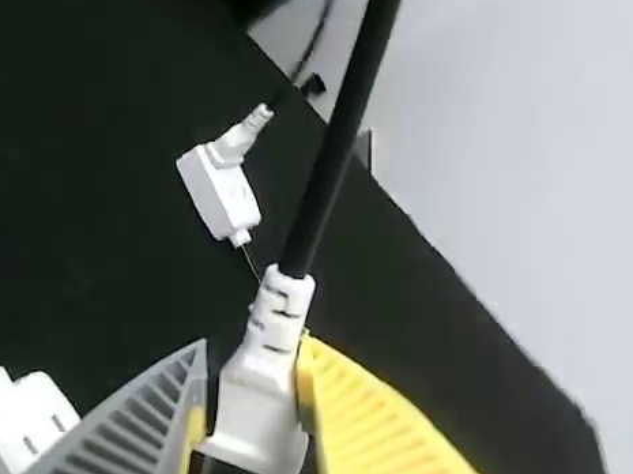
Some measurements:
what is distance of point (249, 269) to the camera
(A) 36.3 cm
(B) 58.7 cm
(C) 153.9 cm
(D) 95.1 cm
(A)
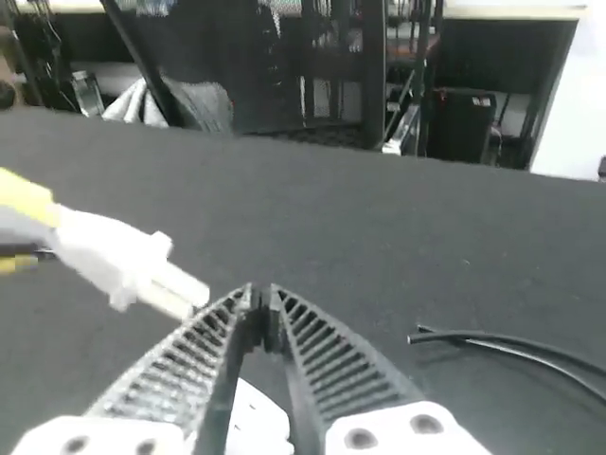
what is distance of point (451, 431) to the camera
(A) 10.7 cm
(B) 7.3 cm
(B)
